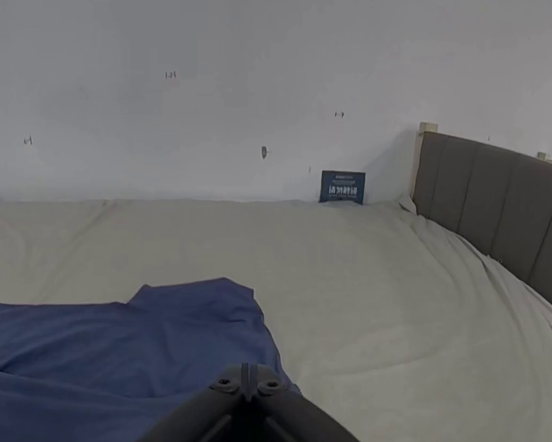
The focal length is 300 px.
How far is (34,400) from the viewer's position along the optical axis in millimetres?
257

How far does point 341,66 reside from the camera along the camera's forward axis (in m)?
1.017

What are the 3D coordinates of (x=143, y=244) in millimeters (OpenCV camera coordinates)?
(-327, 55, 703)

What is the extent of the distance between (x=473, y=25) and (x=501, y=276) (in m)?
1.116

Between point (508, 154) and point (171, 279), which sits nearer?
point (171, 279)

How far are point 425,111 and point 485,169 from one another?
0.503 m

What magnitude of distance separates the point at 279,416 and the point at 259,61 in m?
1.100

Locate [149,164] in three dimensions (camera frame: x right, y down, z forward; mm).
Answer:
(-466, -215, 1060)

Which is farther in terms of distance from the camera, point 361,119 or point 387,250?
point 361,119

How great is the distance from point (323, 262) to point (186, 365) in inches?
15.27

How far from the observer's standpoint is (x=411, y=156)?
1.160 m

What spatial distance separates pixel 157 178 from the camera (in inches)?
42.58

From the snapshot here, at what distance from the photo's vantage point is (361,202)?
120.5 cm

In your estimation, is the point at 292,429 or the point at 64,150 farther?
the point at 64,150

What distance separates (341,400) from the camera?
0.335 meters

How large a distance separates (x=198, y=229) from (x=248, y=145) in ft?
1.371

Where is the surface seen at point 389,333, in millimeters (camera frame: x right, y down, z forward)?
(186, 178, 449)

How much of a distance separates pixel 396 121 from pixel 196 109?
0.757 metres

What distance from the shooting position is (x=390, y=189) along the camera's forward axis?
1.199 m

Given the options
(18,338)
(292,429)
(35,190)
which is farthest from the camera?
(35,190)

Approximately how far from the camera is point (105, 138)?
1.002 meters

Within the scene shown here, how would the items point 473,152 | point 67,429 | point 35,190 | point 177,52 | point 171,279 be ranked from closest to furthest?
point 67,429 < point 171,279 < point 473,152 < point 177,52 < point 35,190

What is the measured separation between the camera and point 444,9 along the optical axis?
952 millimetres
